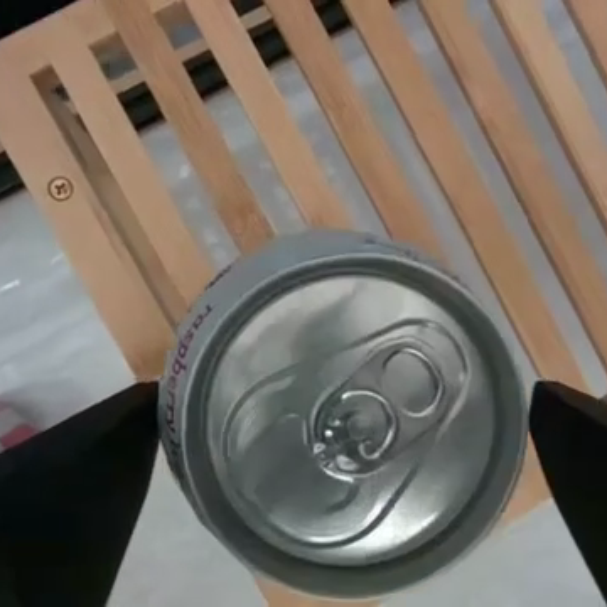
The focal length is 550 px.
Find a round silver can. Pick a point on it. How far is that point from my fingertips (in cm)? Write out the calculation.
Where the fingertips would meet: at (340, 404), depth ≈ 11.0 cm
Round silver can: at (343, 403), depth ≈ 8.2 cm
Ahead = object depth - fingertip depth = 8.2 - 11.0 = -2.8 cm
Right of the fingertips ≈ -0.2 cm
Down from the fingertips ≈ -0.5 cm
Distance = √(ahead² + right² + down²) = √((-2.8)² + (-0.2)² + (-0.5)²) = 2.9 cm
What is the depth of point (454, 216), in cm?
21.2
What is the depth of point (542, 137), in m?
0.215
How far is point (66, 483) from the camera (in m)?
0.073
